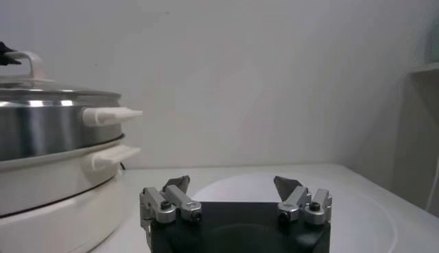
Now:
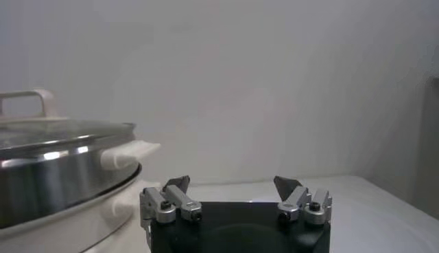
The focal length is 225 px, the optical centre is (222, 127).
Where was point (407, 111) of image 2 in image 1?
[389, 103]
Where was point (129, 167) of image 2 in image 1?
[111, 129]
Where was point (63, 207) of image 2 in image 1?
[45, 152]
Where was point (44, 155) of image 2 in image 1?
[29, 102]
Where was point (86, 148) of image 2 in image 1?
[69, 103]
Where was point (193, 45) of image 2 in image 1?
[185, 30]
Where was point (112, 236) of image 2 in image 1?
[91, 192]
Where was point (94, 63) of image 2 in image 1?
[88, 44]
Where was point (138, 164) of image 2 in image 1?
[122, 132]
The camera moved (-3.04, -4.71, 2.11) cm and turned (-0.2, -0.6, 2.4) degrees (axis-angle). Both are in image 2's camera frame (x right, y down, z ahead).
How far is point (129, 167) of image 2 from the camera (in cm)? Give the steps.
Match in image 1: (111, 129)
Lens distortion: small
Without the rotation = (111, 129) rotated by (0.2, 0.6, -2.4) degrees = (114, 133)
Parallax in y = 133 - 167 = -34 px
Pixels from centre = 133 - 127 = 6 px
Depth = (focal length · move down - pixels from centre · move ahead) / parallax = (225 · (-4.71) - 6 · 2.11) / (-34) = (-1059.75 - 12.66) / (-34) = -1072.41 / (-34) = 31.5 cm
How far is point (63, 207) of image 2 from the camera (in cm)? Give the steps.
Match in image 1: (45, 152)
Lens distortion: small
Without the rotation = (45, 152) rotated by (0.2, 0.6, -2.4) degrees = (50, 158)
Parallax in y = 158 - 207 = -49 px
Pixels from centre = 158 - 127 = 31 px
Depth = (focal length · move down - pixels from centre · move ahead) / parallax = (225 · (-4.71) - 31 · 2.11) / (-49) = (-1059.75 - 65.41) / (-49) = -1125.16 / (-49) = 23.0 cm
